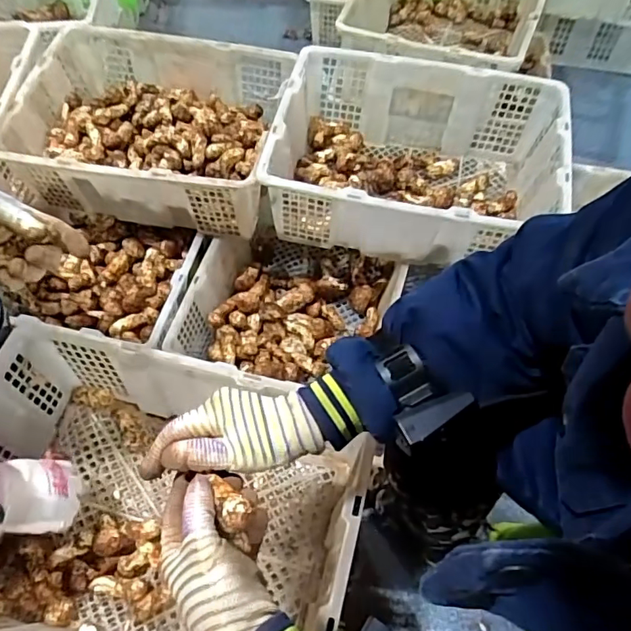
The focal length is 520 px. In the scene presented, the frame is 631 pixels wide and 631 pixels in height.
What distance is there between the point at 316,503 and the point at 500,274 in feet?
1.394

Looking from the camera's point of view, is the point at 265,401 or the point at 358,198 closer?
the point at 265,401

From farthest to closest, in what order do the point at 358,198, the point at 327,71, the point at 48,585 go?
the point at 327,71
the point at 358,198
the point at 48,585

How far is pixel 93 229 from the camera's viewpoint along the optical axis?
3.609ft

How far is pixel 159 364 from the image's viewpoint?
0.652m

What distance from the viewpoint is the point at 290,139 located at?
101.8 centimetres

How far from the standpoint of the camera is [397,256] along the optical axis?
37.44 inches

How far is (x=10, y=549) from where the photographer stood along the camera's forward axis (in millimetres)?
640

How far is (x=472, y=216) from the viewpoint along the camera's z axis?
0.802m

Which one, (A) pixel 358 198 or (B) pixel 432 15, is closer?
(A) pixel 358 198

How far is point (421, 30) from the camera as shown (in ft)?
4.211

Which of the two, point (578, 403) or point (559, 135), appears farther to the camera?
point (559, 135)

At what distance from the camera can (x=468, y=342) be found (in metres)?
0.430

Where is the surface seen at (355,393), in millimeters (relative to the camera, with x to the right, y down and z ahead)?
(33, 67, 442)

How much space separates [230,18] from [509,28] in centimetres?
91.9

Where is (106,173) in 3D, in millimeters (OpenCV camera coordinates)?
(-347, -233, 862)

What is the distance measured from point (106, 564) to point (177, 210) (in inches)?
23.35

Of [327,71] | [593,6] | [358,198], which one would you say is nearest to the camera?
[358,198]

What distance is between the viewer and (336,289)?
1.083 m

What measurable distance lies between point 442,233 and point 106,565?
0.691 meters

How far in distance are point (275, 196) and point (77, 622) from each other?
678 mm

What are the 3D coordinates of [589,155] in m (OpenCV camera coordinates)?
(0.671, -0.390, 1.353)

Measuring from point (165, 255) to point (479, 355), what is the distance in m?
0.780
